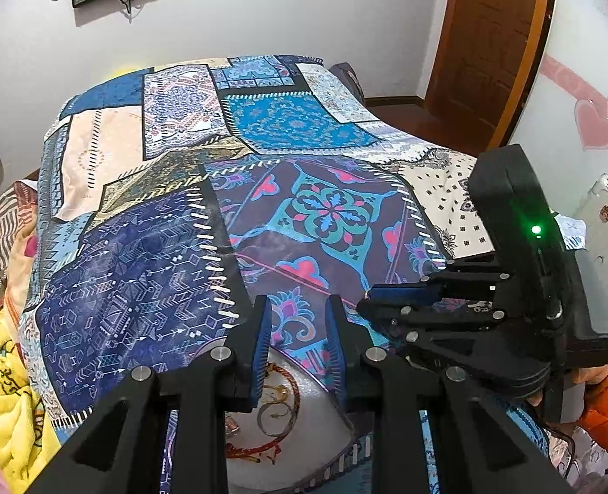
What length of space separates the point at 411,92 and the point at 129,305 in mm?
2328

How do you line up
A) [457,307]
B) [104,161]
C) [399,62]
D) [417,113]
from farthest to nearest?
[417,113] → [399,62] → [104,161] → [457,307]

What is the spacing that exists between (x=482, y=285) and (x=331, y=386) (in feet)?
0.399

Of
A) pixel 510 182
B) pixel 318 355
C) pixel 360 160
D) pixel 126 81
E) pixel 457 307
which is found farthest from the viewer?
pixel 126 81

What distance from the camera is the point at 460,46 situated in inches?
47.73

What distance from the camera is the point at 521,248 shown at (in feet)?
0.248

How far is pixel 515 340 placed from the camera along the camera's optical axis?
0.091 meters

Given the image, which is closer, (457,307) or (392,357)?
(392,357)

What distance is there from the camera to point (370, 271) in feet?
0.717

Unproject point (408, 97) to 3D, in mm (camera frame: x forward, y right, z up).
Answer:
(1815, 866, 1218)

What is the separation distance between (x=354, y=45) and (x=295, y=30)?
1.398ft

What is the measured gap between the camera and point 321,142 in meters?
0.433

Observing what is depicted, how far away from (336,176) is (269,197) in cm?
8.3

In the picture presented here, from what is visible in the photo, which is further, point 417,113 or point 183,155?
point 417,113

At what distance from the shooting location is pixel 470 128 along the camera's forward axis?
1.492 metres

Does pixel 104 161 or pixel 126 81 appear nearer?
pixel 104 161

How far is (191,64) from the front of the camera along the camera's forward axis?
1.682 feet

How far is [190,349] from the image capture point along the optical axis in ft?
0.525

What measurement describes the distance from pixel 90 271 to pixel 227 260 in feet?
0.421

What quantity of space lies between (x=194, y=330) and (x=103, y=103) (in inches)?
21.60

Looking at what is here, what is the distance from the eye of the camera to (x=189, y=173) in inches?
10.29

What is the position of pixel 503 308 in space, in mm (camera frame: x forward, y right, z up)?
(113, 110, -35)

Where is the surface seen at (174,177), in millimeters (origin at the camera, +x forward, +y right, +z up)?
(255, -140, 74)
